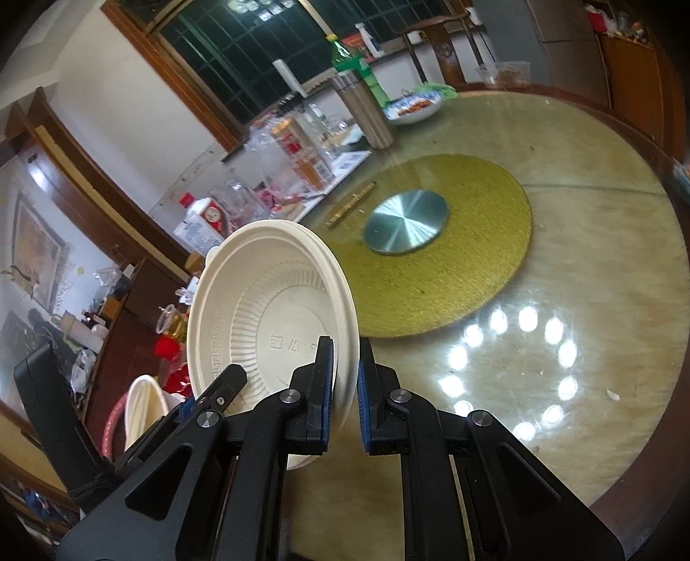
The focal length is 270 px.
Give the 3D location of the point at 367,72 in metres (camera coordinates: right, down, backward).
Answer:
(0.081, -0.653, -0.636)

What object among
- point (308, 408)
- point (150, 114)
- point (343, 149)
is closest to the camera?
point (308, 408)

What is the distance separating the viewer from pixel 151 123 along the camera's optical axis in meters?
1.140

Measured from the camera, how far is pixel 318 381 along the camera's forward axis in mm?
90

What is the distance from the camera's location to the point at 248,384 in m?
0.174

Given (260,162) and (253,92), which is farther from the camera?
(253,92)

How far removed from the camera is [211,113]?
1226mm

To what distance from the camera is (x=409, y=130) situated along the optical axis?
1.735ft

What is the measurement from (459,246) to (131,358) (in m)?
1.365

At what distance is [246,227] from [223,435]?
12.7 centimetres

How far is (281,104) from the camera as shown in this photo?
1.654 feet

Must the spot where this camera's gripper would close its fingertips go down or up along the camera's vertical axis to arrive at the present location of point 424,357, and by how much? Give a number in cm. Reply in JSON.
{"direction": "down", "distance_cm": 3.7}

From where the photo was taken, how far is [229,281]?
0.183m

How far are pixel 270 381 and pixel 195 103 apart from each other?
1.707 m

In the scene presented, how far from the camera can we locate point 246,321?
0.191 meters

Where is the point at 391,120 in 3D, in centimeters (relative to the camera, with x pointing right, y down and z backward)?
(11.9, -38.4, -54.0)

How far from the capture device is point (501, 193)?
0.280 meters

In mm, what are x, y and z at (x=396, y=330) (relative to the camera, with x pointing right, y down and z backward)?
(55, 47, -256)

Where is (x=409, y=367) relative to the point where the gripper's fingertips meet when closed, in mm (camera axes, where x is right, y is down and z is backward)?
(65, 47, -115)

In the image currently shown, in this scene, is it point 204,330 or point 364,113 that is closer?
point 204,330

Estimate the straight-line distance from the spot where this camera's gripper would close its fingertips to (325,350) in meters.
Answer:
0.023

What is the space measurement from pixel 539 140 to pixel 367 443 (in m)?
0.503

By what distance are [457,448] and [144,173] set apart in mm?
2060

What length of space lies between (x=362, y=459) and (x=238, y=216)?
0.503 metres

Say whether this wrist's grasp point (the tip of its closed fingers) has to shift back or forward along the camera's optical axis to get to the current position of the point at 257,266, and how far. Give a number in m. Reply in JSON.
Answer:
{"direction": "forward", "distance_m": 0.052}

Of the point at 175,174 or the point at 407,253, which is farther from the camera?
the point at 175,174

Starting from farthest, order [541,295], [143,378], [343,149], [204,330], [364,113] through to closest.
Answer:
[343,149]
[364,113]
[143,378]
[541,295]
[204,330]
